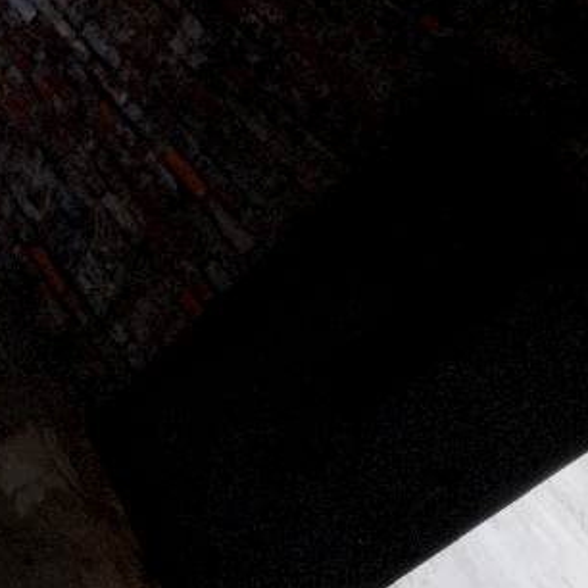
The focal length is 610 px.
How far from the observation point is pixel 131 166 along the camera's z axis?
275cm

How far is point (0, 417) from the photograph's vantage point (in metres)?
2.53

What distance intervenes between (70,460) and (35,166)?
1436mm

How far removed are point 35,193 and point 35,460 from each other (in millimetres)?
1289

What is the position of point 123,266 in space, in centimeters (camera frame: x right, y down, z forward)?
(-81, -14, 279)

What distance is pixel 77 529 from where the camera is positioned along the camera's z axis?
8.21 ft

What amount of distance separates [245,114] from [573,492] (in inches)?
398

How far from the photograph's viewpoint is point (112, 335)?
9.29ft

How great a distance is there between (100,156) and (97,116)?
7.9 inches

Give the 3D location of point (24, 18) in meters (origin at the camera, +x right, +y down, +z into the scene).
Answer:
(-1.42, -1.45, 2.89)

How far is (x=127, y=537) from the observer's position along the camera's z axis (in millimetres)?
2695

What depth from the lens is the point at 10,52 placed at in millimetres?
2927

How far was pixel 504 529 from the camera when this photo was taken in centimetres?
684

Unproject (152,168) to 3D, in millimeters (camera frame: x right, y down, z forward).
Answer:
(-662, -589, 2712)

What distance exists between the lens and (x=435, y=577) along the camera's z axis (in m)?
4.82

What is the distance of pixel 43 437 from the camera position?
2.66 metres
